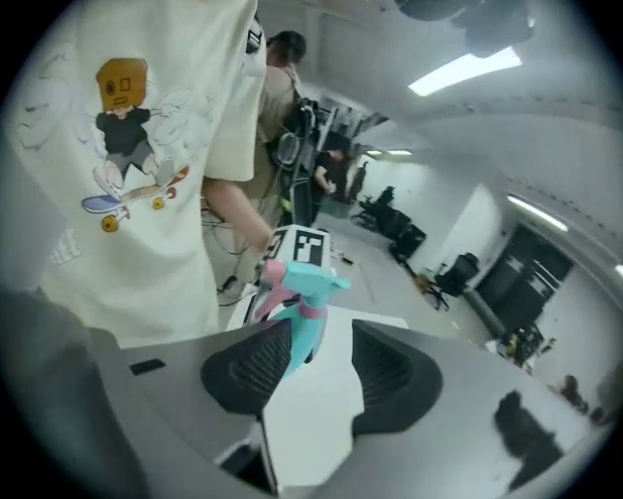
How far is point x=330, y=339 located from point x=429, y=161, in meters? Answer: 4.756 m
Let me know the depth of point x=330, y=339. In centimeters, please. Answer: 52.1 cm
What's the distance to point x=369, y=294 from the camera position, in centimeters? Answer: 209.3 cm
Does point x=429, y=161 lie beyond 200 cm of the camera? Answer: yes
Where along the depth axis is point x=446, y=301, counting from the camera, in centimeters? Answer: 235.9 cm
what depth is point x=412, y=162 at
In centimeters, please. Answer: 364.3 cm
